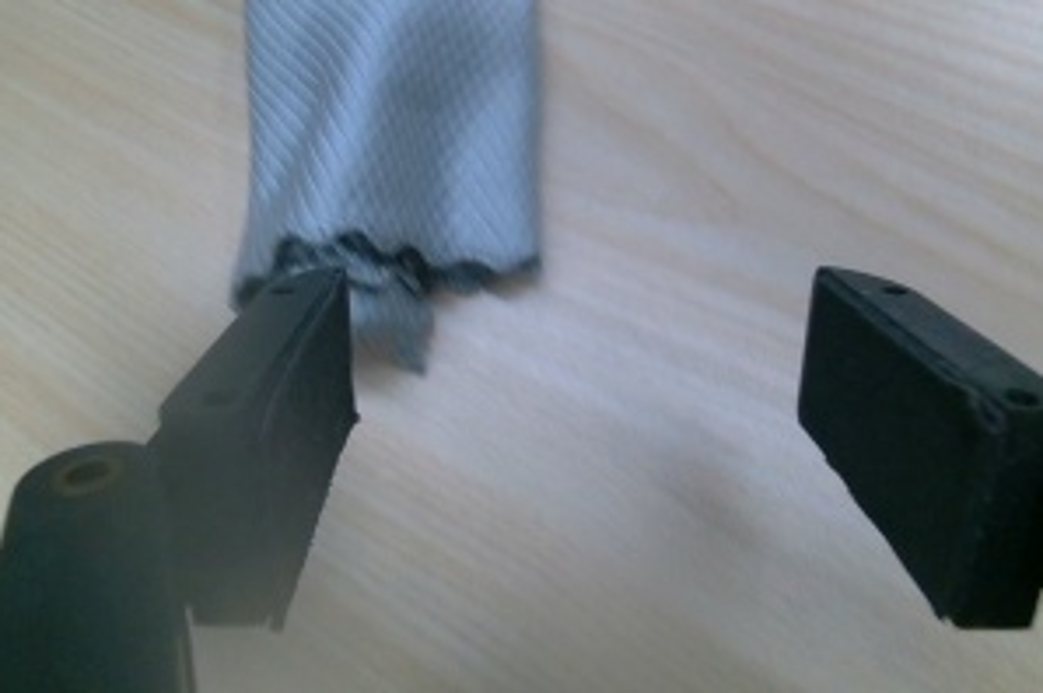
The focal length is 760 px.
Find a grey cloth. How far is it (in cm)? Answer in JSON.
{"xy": [393, 103], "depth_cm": 15.3}
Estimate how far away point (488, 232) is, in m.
0.153
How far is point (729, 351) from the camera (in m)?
0.148
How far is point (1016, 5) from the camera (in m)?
0.173
